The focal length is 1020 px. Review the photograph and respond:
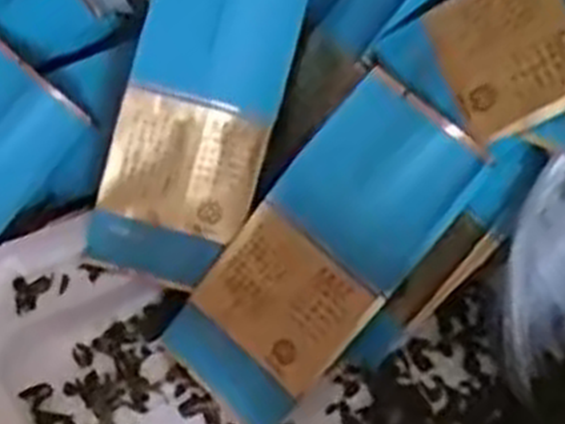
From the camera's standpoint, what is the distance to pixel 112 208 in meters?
0.375

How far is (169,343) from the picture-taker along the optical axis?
15.13 inches

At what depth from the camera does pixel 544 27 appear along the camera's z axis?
351mm

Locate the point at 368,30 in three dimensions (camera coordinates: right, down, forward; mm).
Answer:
(31, -67, 380)

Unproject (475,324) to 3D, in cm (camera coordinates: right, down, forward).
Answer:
(7.6, 4.5, 41.4)

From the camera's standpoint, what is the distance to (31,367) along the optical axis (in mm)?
367

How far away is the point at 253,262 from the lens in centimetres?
37.1

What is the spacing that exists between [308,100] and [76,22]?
0.099 metres

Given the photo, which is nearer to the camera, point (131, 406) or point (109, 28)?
point (131, 406)

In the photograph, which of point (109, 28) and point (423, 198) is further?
point (109, 28)

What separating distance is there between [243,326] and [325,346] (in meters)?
0.032

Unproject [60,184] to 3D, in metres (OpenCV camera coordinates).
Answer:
(-0.086, -0.011, 0.392)

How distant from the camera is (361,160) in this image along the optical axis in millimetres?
361

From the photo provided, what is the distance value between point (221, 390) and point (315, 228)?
0.070 m

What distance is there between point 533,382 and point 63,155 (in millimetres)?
193

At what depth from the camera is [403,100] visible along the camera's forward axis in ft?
1.171

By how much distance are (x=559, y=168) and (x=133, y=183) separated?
0.493 feet

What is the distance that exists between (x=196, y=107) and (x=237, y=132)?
0.018 meters

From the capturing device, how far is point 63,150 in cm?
39.0

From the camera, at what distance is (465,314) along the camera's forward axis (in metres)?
0.417
